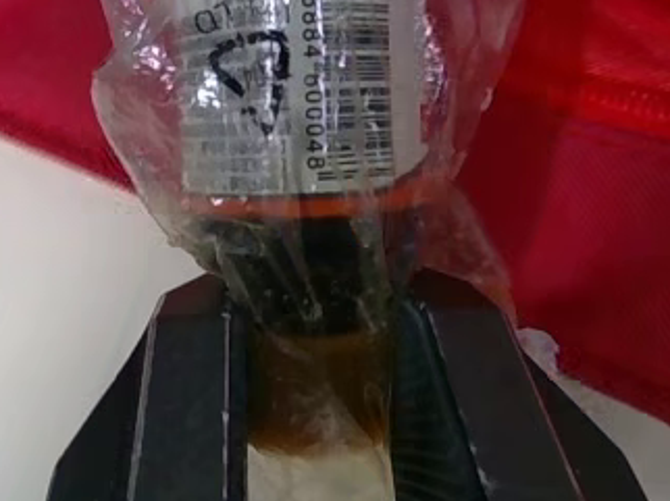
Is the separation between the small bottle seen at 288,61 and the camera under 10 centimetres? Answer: Yes.
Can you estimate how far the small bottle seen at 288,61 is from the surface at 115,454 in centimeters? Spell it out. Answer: Four centimetres.
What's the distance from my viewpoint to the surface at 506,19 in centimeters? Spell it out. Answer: Nine centimetres.
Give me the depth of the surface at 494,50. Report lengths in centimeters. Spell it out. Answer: Nine centimetres.
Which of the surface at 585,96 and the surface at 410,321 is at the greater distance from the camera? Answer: The surface at 585,96.
